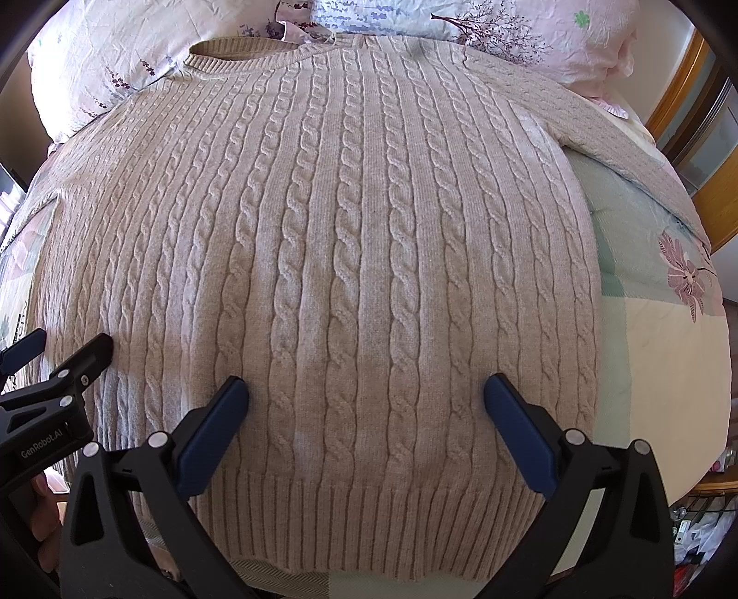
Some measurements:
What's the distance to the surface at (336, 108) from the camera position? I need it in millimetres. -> about 159 mm
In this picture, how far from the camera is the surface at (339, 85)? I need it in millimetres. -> about 170 mm
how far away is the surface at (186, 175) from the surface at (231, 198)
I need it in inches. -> about 1.8 in
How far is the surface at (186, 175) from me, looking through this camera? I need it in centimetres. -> about 13.3 cm
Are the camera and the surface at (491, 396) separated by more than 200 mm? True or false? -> false
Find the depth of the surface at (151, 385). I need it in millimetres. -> about 97 mm
